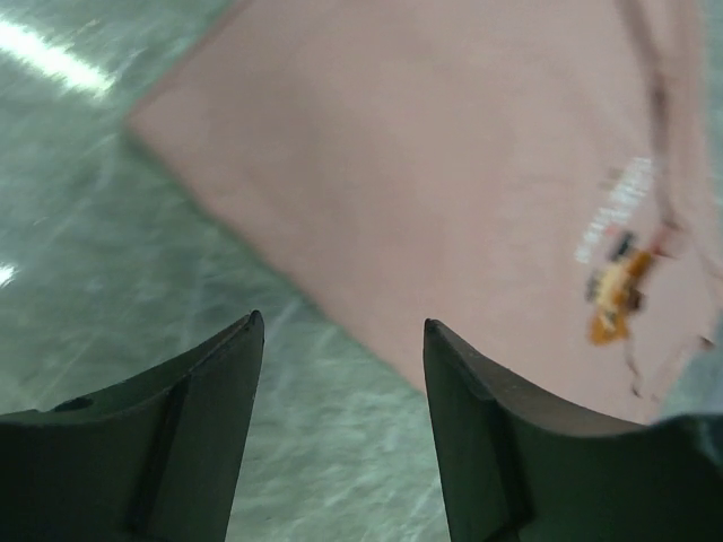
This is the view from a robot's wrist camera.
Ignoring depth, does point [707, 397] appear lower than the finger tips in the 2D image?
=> yes
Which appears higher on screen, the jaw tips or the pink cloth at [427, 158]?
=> the pink cloth at [427, 158]
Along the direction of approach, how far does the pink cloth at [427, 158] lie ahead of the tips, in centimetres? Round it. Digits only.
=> 13
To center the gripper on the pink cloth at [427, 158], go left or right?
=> right
